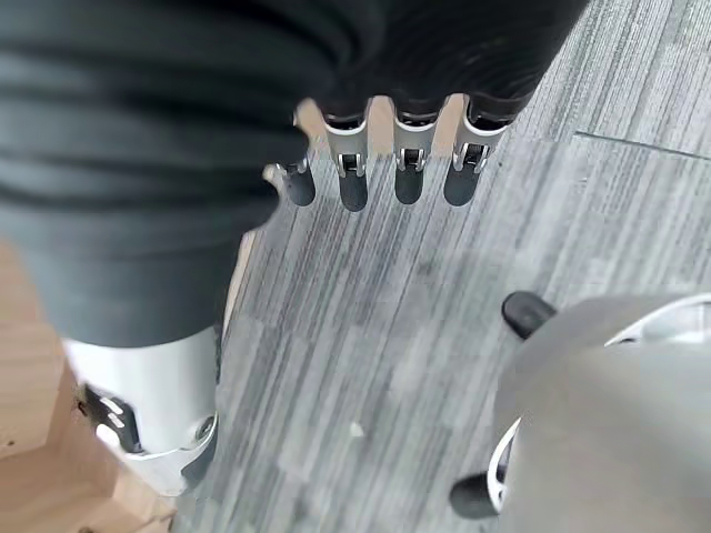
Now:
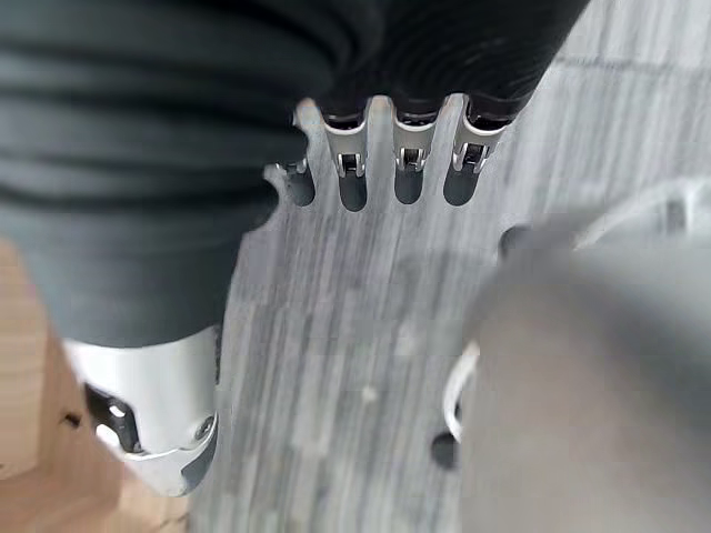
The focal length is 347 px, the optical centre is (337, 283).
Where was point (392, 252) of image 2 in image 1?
[397, 297]
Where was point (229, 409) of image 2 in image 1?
[226, 418]
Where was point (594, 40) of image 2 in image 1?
[622, 119]
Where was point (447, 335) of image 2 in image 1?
[439, 386]
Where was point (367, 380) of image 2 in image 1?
[356, 416]
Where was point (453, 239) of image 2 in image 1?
[457, 294]
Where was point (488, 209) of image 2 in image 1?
[494, 270]
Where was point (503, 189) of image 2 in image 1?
[512, 253]
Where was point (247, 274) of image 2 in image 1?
[259, 296]
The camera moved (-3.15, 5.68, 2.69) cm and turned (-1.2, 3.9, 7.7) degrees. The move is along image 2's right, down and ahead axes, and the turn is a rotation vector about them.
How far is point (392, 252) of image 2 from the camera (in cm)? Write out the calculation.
In image 1: (397, 297)
Lens distortion: small
Without the rotation = (397, 297) rotated by (1.2, -3.9, -7.7) degrees = (374, 283)
Disparity in y = 283 - 252 = 31 px
Pixels from centre = 283 - 283 = 0 px
Depth = (focal length × move down - pixels from centre × move ahead) / disparity = (347 × 5.68 - 0 × 2.69) / 31 = (1970.96 - 0) / 31 = 1970.96 / 31 = 63.6 cm
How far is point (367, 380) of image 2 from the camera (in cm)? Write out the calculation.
In image 1: (356, 416)
Lens distortion: small
Without the rotation = (356, 416) rotated by (1.2, -3.9, -7.7) degrees = (349, 405)
Disparity in y = 405 - 380 = 25 px
Pixels from centre = 405 - 283 = 122 px
Depth = (focal length × move down - pixels from centre × move ahead) / disparity = (347 × 5.68 - 122 × 2.69) / 25 = (1970.96 - 328.18) / 25 = 1642.78 / 25 = 65.7 cm
